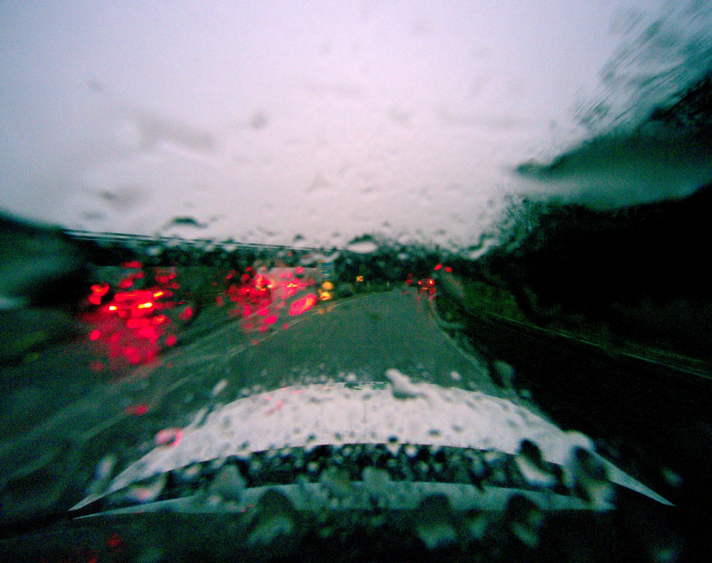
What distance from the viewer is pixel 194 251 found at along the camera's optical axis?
34.5 meters

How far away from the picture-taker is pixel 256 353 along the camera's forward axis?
18.9 feet

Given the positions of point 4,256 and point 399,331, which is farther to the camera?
point 4,256

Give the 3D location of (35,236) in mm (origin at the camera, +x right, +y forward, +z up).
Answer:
(-29873, 25826, 4118)

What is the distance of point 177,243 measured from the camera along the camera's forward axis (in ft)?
113

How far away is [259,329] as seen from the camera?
8.72m

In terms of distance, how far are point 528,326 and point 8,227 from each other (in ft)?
130

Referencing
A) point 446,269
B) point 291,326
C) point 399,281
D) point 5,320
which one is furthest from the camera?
point 399,281

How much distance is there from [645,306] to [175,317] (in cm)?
2368

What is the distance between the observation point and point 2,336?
994cm

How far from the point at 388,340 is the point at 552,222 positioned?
39.7ft

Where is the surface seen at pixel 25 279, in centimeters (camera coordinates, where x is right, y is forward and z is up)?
(-4035, 3389, 20)

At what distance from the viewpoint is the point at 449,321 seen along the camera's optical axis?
9.77 meters

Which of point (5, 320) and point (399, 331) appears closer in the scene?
point (399, 331)

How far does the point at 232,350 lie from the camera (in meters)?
6.12

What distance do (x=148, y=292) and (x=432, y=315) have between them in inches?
502

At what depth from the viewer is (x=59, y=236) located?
26.9 m

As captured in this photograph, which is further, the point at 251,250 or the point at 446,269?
the point at 251,250

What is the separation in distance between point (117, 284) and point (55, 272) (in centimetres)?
4053

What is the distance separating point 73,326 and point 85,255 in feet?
72.2

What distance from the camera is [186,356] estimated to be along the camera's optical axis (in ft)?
19.0

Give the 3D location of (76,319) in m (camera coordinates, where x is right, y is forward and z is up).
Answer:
(-11.38, 11.27, -1.54)

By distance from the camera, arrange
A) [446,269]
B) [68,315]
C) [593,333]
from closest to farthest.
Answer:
[593,333] → [68,315] → [446,269]
